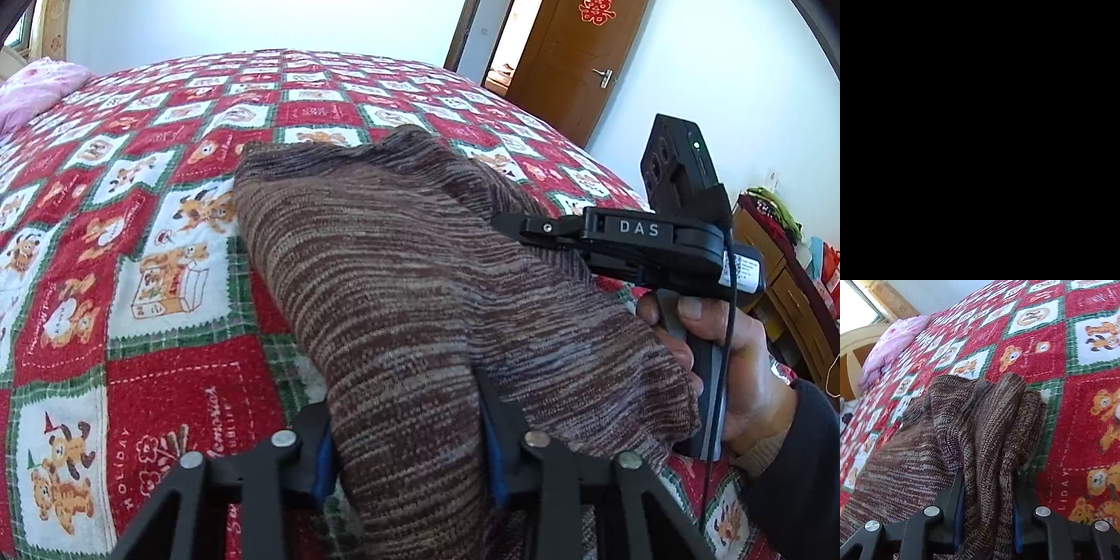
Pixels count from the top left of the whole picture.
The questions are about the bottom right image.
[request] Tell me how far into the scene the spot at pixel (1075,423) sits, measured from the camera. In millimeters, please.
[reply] 117 mm.
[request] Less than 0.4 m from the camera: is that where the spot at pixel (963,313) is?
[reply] No.
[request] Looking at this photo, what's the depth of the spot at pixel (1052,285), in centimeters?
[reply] 30.4 cm.
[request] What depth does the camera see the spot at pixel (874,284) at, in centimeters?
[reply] 130.0 cm.
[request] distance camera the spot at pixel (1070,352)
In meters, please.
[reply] 0.158 m.
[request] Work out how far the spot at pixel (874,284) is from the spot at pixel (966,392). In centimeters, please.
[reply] 193.2 cm.
